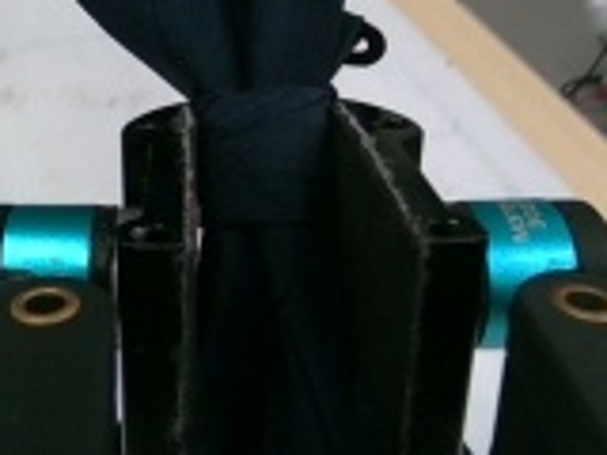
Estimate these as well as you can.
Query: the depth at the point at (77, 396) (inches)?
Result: about 2.2 inches
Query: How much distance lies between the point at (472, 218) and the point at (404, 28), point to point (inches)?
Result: about 18.4 inches
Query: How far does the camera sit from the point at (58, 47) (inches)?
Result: about 17.6 inches
